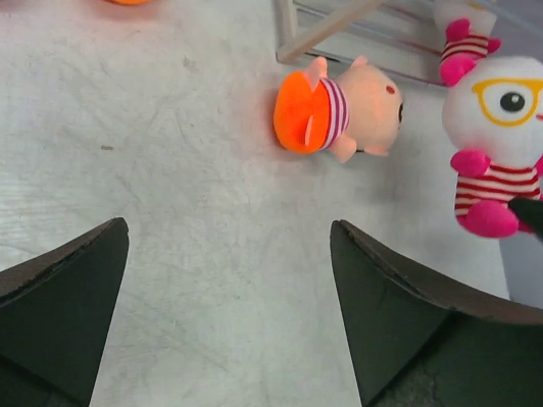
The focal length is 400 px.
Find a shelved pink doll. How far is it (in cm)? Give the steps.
Position in the image: (505, 105)
Endpoints: (502, 58), (507, 236)
Size in the image = sqrt((507 - 502)**2 + (236 - 58)**2) = 178 px
Real size ~ 18.0 cm
Distance = focal length * real size / size in the image = 400 * 18.0 / 178 = 40.4 cm
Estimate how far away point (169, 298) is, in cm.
36.5
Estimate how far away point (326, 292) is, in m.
0.474
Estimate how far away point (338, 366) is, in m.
0.464
